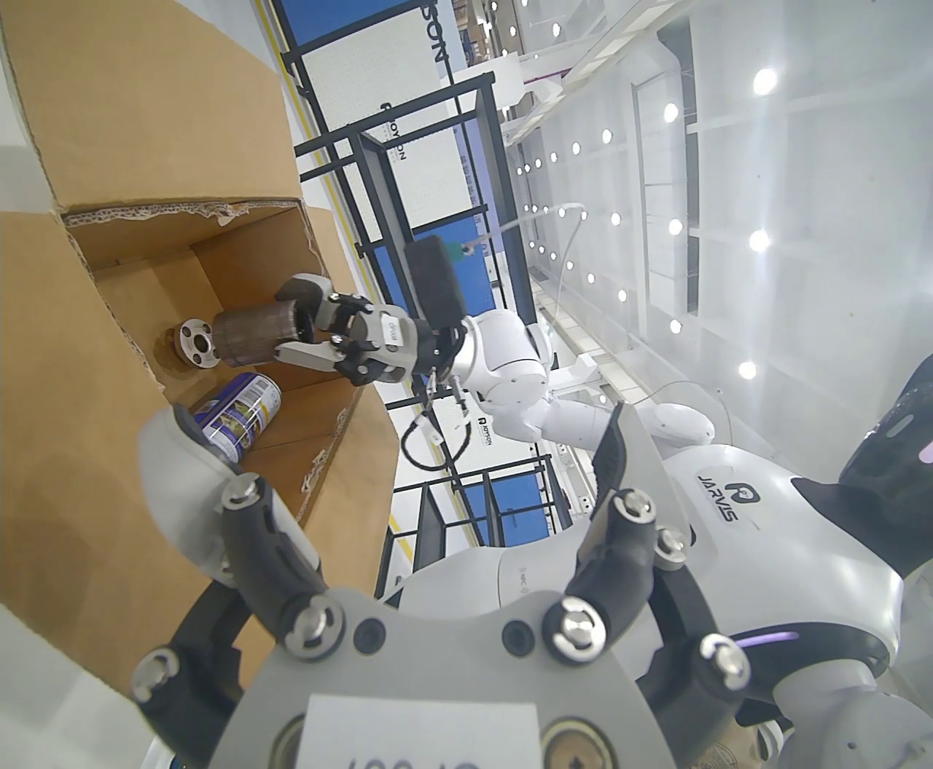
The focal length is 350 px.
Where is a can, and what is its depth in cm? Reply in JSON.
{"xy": [241, 409], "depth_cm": 35.9}
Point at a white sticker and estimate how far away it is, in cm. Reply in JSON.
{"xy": [390, 324], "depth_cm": 33.9}
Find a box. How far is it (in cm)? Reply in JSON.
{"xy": [160, 129], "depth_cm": 19.2}
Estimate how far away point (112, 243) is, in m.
0.22
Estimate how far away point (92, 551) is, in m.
0.10
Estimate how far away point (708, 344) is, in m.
4.72
